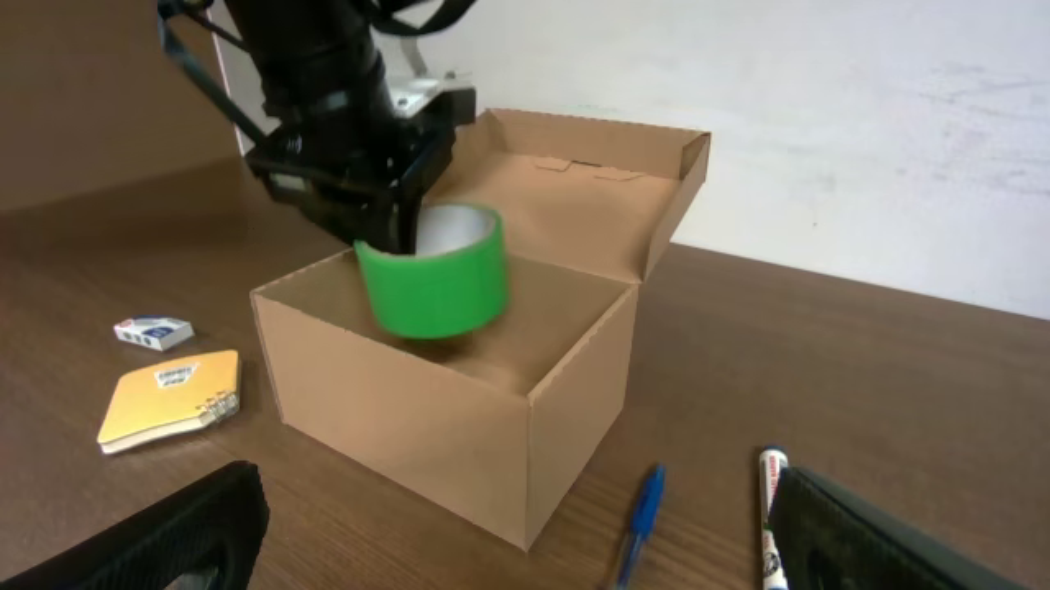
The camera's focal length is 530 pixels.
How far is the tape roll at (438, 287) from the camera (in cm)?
31.5
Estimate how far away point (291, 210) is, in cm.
73.3
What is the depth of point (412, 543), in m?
0.282
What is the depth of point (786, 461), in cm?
31.5
